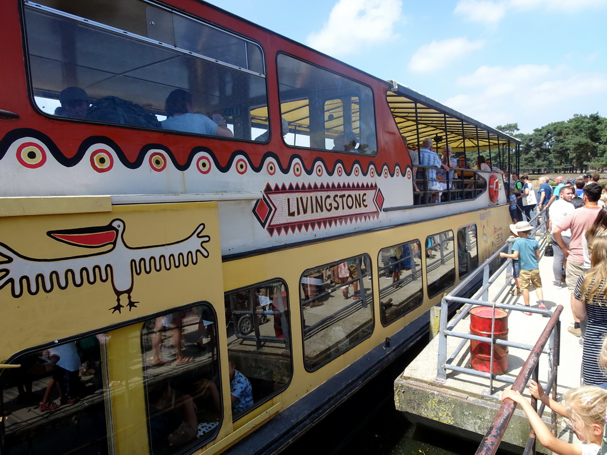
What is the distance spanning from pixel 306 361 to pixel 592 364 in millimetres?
2145

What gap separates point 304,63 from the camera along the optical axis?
3654 mm

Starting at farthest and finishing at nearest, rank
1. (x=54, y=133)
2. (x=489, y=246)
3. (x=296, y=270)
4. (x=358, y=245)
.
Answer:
(x=489, y=246) → (x=358, y=245) → (x=296, y=270) → (x=54, y=133)

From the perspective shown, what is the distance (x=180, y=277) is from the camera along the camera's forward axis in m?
2.40

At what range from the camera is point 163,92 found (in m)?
2.60

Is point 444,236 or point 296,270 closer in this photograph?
point 296,270

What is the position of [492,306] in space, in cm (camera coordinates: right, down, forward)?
(166, 70, 348)

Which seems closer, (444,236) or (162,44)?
(162,44)

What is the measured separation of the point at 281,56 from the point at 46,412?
2970mm

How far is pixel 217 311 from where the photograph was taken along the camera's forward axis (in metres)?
2.63

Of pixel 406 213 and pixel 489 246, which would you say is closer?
pixel 406 213

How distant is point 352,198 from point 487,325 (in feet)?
5.90

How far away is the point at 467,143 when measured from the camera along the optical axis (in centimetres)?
1247

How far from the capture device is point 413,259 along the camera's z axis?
5312 millimetres

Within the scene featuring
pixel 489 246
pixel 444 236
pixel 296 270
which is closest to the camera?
pixel 296 270

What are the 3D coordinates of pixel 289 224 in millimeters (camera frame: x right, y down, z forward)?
(-119, -28, 3389)

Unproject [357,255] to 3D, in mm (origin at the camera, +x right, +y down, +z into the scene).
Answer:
(577, 293, 4207)

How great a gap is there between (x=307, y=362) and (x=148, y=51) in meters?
2.71

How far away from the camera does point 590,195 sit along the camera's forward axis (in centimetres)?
468

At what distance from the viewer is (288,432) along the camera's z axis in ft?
9.89

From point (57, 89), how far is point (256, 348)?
2214 mm

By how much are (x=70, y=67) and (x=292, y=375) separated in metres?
2.69

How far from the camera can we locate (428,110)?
6379 mm
